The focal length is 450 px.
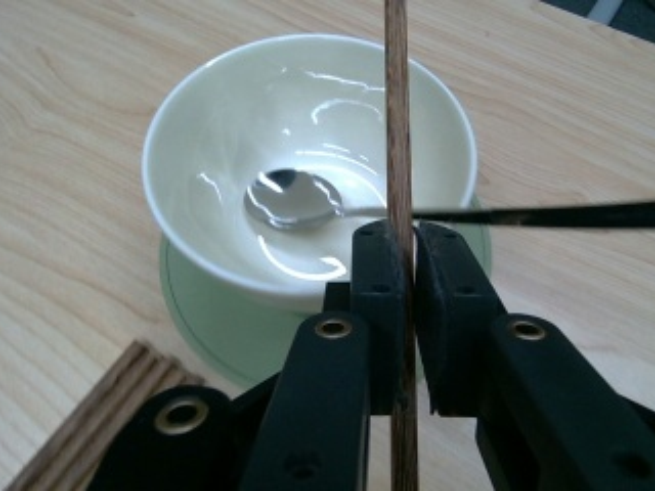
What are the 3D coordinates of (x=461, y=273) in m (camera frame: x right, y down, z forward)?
(0.026, 0.005, 0.084)

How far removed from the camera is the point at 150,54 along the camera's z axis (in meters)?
0.294

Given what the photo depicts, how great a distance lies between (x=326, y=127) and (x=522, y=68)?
6.06 inches

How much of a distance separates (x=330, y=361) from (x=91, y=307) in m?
0.181

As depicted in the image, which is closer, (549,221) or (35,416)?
(549,221)

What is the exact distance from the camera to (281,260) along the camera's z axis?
0.207 meters

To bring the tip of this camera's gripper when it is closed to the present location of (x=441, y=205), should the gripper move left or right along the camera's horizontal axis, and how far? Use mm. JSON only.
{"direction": "right", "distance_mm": 26}

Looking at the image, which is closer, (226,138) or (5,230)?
(226,138)

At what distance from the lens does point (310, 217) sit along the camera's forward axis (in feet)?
0.683

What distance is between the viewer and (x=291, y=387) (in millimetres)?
61

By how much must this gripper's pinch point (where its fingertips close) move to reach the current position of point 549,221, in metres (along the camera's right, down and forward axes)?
(0.042, -0.013, 0.006)

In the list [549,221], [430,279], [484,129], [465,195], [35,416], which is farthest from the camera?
[484,129]

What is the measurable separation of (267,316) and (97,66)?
0.671 feet

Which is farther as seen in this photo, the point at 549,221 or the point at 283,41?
the point at 283,41

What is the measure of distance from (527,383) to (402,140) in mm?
67

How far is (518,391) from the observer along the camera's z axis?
60 mm

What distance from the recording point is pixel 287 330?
0.197 m

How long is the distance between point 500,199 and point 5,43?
323 millimetres

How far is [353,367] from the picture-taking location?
2.53 inches

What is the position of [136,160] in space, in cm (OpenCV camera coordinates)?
(-10.4, -4.6, 25.2)

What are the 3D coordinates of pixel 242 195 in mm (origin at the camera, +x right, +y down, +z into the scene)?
(-40, -24, 216)

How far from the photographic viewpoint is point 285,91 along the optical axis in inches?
8.17

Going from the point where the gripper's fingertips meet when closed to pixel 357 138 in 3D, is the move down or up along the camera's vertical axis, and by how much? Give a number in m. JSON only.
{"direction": "up", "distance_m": 0.059}

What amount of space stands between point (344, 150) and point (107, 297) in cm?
13.2

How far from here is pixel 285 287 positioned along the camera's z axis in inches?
5.37

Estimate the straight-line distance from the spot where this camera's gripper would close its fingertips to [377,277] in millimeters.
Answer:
28

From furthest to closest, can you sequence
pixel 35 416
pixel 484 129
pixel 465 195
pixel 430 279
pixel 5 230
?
pixel 484 129 → pixel 5 230 → pixel 35 416 → pixel 465 195 → pixel 430 279
